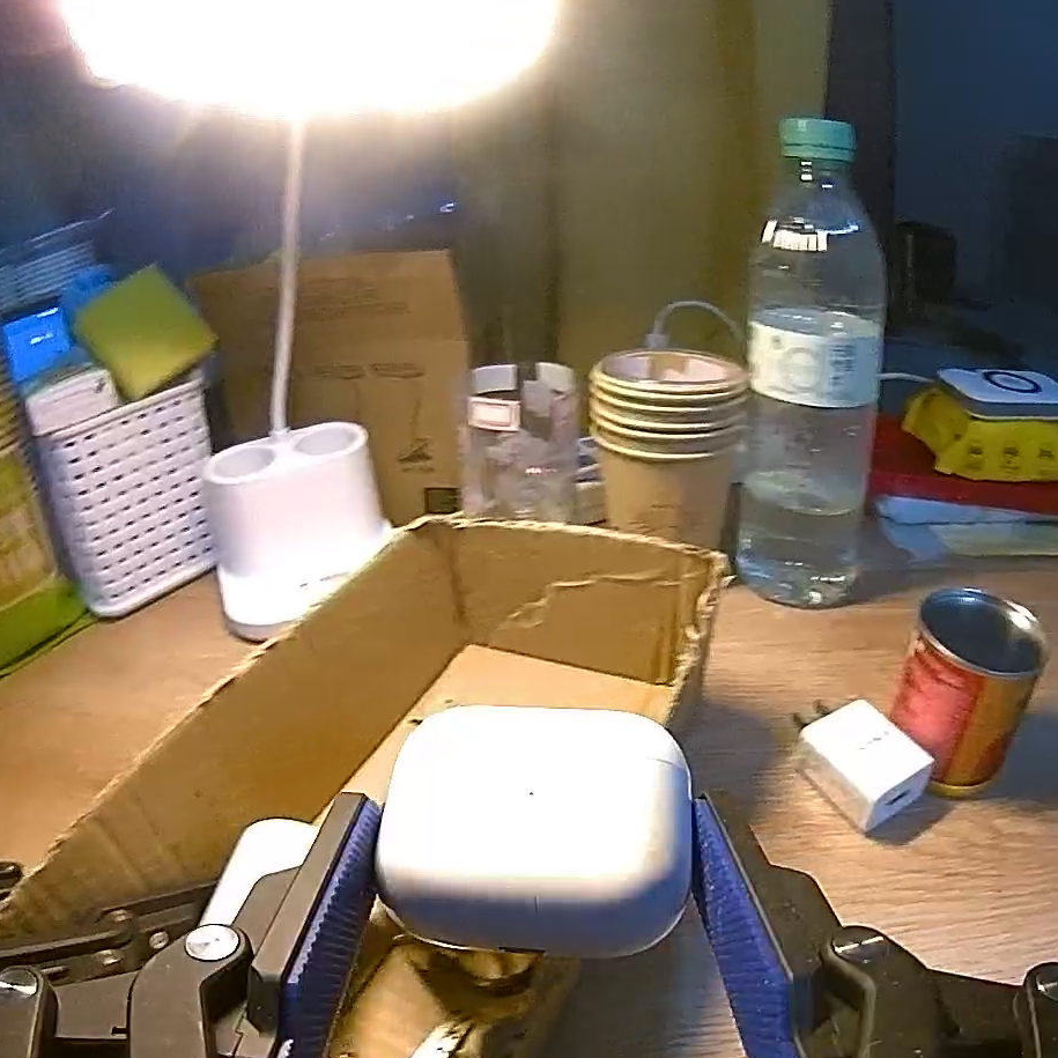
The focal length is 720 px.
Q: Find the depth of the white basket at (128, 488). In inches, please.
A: The depth of the white basket at (128, 488) is 13.2in.
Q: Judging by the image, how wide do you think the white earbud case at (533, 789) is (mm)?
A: Width-wise, the white earbud case at (533, 789) comes in at 49mm.
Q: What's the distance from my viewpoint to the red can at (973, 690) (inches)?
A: The red can at (973, 690) sits 8.4in from the camera.
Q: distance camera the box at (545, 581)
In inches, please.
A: The z-distance from the camera to the box at (545, 581) is 11.6in.
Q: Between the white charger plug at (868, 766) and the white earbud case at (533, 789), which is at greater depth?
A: Between the white charger plug at (868, 766) and the white earbud case at (533, 789), the object deeper in the scene is the white charger plug.
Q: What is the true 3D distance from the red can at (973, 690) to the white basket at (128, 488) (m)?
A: From the red can at (973, 690) to the white basket at (128, 488) it is 0.401m.
